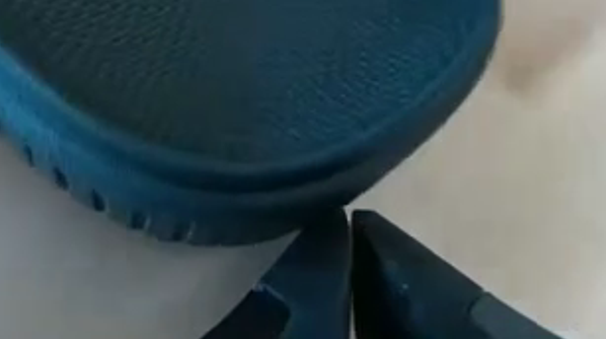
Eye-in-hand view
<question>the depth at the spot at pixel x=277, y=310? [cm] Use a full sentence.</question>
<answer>Looking through the camera, the spot at pixel x=277, y=310 is about 7 centimetres away.</answer>
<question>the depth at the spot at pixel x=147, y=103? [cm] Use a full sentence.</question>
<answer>Looking through the camera, the spot at pixel x=147, y=103 is about 8 centimetres away.</answer>
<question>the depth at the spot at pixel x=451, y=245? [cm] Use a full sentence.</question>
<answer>Looking through the camera, the spot at pixel x=451, y=245 is about 12 centimetres away.</answer>
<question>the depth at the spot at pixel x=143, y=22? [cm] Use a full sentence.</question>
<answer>Looking through the camera, the spot at pixel x=143, y=22 is about 8 centimetres away.</answer>
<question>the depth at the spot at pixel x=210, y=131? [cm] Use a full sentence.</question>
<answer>Looking through the camera, the spot at pixel x=210, y=131 is about 8 centimetres away.</answer>
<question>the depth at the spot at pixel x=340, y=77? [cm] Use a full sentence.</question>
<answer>Looking through the camera, the spot at pixel x=340, y=77 is about 9 centimetres away.</answer>
